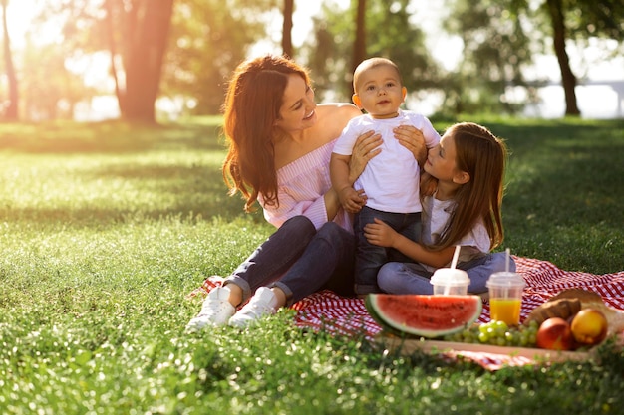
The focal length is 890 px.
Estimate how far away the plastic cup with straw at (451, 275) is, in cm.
432.4
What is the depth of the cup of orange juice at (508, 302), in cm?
421.1
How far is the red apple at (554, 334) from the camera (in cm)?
377.3
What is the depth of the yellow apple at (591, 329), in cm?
373.2
